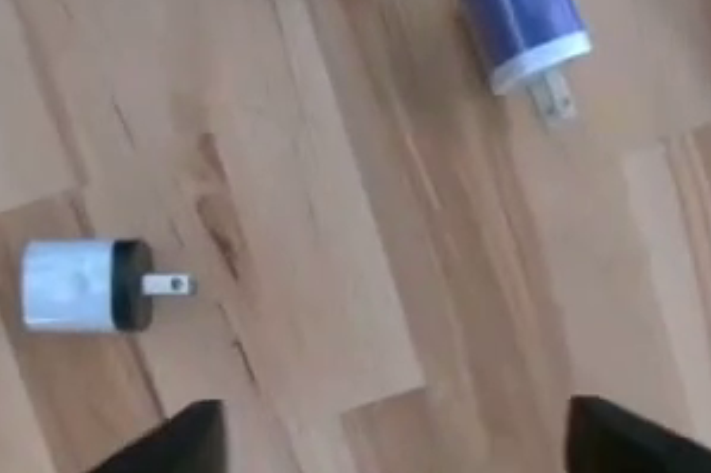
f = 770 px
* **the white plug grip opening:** 1.1 inches
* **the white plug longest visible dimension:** 2.1 inches
